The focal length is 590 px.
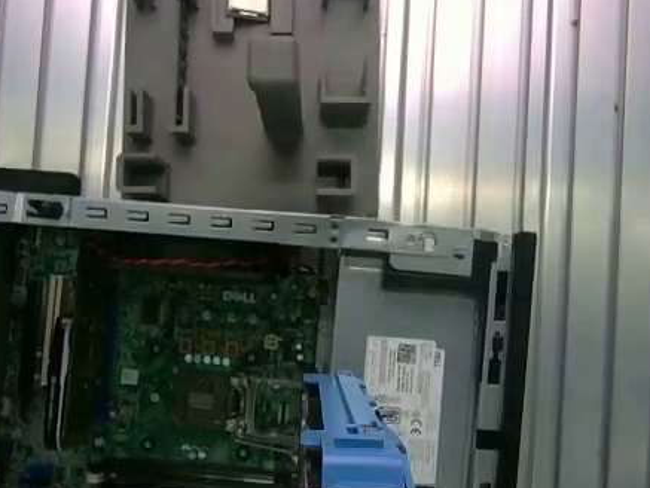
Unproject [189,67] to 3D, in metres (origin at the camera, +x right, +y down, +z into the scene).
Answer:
(-0.110, -0.143, 0.489)

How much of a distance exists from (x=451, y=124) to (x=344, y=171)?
10.8cm

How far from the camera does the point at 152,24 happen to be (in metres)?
0.49

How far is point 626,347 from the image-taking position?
480 millimetres

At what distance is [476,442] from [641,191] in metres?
0.30

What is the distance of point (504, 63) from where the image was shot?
50.4 cm

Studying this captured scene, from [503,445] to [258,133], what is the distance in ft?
1.00

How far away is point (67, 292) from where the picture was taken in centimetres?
43.8

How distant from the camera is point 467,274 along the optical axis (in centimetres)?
31.1

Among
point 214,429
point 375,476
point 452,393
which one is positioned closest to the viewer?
point 375,476

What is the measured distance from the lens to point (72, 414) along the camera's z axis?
38.8cm

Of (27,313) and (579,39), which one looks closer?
(27,313)

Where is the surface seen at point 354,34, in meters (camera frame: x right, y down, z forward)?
(0.024, -0.170, 0.495)

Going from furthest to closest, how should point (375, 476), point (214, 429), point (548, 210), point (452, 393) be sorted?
point (548, 210) > point (214, 429) > point (452, 393) > point (375, 476)

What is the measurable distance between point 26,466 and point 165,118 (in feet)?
0.97

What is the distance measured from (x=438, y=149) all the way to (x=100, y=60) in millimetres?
291

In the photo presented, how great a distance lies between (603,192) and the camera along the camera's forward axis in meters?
0.49

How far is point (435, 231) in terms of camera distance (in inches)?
12.27

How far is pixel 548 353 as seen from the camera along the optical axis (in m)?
0.48

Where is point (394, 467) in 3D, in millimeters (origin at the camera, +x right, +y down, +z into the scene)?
(15, 48, 123)

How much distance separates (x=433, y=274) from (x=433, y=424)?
0.08 metres

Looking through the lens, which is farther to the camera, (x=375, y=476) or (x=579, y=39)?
(x=579, y=39)

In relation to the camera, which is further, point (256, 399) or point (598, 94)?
point (598, 94)
